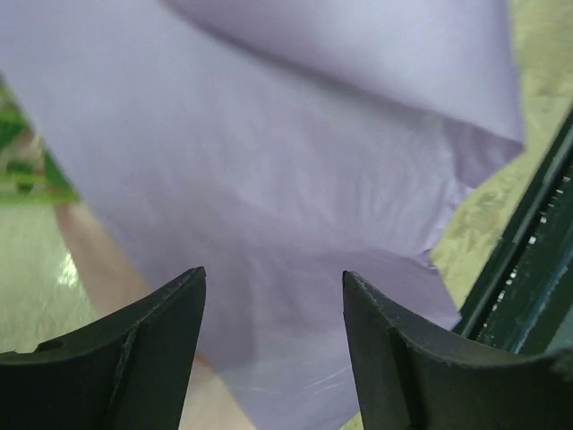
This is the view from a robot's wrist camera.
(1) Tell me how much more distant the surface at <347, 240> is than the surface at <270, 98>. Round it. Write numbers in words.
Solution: four centimetres
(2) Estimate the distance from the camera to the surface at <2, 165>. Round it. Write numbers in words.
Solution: nineteen centimetres
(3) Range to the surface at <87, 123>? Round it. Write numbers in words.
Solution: twenty-one centimetres
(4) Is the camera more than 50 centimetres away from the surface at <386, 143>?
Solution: no
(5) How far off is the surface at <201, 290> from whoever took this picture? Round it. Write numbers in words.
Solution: fourteen centimetres
